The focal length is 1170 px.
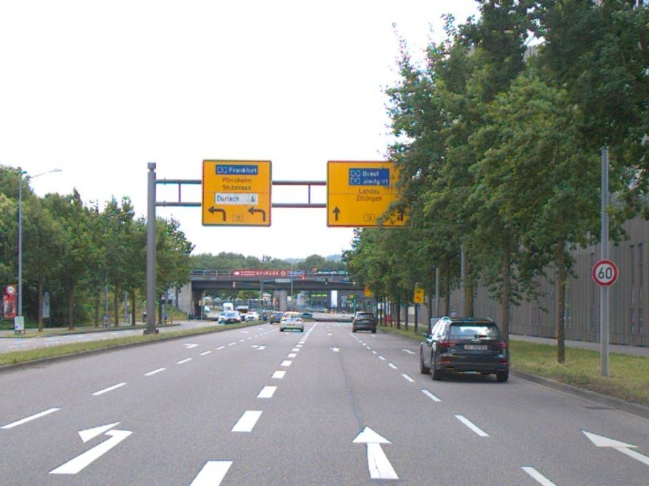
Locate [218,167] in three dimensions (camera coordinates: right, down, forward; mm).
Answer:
(-4907, -3319, 54900)

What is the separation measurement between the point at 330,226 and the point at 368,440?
1622 inches

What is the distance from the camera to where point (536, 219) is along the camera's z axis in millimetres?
33959

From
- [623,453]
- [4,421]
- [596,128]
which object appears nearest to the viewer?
[623,453]

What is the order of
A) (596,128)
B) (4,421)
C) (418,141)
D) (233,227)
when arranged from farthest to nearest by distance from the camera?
(233,227)
(418,141)
(596,128)
(4,421)

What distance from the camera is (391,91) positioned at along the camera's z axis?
50661 millimetres

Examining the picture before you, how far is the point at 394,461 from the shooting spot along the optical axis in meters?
11.7

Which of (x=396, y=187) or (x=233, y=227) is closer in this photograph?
(x=396, y=187)

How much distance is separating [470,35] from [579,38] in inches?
79.2

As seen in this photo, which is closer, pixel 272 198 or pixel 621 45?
pixel 621 45

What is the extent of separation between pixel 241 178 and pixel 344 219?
16.8 feet

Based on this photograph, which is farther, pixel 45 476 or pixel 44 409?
pixel 44 409

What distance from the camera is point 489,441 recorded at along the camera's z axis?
1389 centimetres

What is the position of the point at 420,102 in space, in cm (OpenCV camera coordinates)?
(404, -560, 4941)

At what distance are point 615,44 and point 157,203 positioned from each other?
37.2 m

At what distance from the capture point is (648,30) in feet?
64.2

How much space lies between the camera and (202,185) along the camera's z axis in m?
54.9

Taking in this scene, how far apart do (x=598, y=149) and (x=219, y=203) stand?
3173cm

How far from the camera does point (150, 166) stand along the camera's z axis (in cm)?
5502

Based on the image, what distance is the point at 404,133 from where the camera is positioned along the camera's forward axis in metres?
48.3

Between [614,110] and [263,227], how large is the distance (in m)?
32.7

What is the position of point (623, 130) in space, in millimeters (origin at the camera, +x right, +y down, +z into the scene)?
(5894, -2107, 23039)

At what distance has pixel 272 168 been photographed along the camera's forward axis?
57.4m
